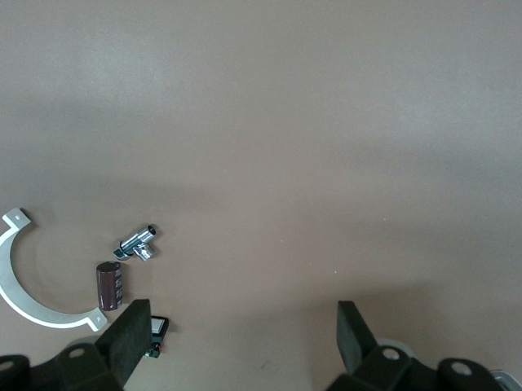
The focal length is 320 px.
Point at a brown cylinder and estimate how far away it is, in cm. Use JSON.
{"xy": [108, 285], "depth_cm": 42.0}
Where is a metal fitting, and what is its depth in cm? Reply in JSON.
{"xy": [137, 243], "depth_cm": 40.7}
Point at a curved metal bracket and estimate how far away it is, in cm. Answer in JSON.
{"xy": [33, 302], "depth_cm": 45.6}
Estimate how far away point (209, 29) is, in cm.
35.2
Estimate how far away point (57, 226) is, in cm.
42.5
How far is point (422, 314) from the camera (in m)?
0.439
